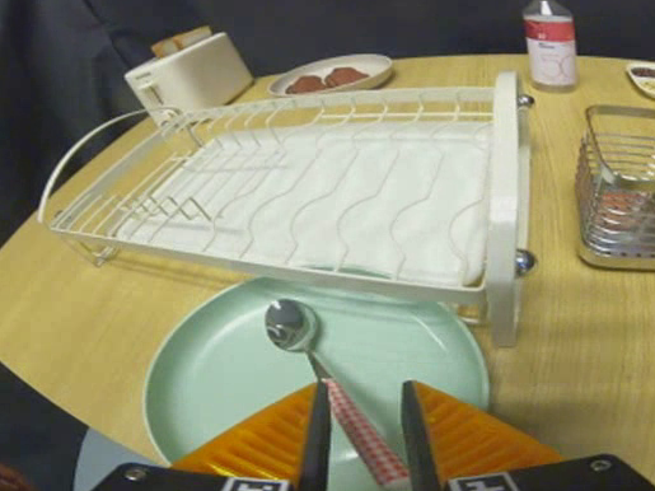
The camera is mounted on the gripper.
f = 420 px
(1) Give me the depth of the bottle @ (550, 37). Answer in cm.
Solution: 37.8
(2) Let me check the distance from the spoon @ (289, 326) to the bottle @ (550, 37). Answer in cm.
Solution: 45.6
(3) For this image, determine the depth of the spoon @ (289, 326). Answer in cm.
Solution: 24.9
